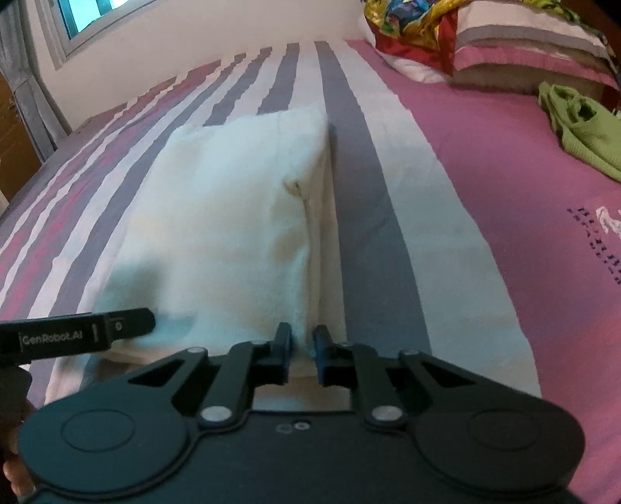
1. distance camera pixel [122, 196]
12.9 inches.
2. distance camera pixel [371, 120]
12.6 inches.
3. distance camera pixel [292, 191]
7.7 inches.
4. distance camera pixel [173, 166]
10.3 inches.
